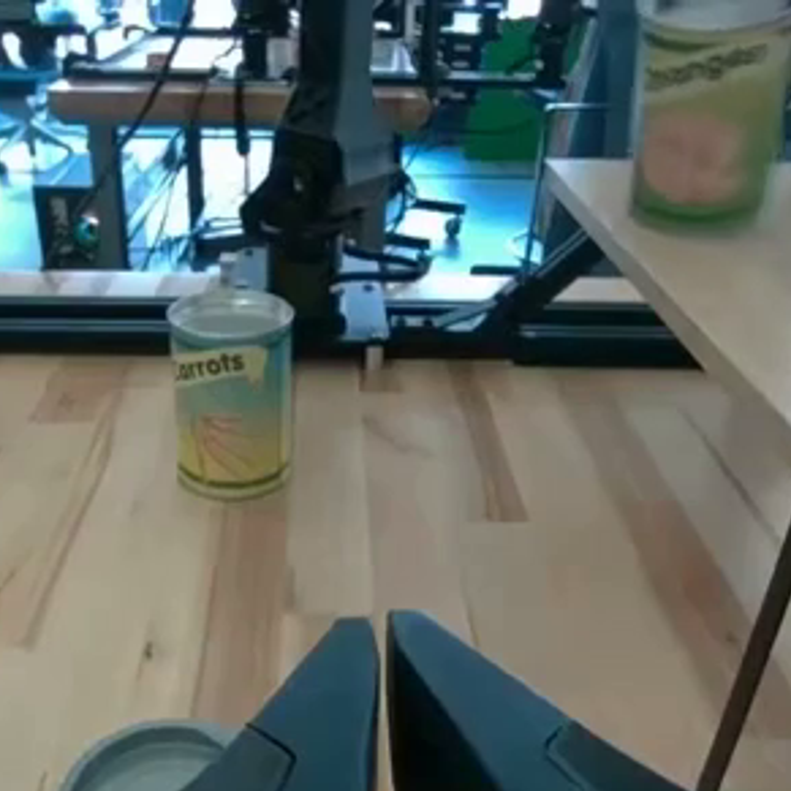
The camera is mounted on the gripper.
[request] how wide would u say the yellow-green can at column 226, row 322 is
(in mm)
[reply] 61 mm
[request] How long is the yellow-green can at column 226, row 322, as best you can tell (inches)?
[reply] 4.5 in
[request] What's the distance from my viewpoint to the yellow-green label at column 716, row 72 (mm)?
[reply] 398 mm
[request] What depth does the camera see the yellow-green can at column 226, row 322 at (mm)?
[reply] 461 mm
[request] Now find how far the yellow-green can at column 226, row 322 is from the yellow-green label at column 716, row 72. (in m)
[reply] 0.257 m
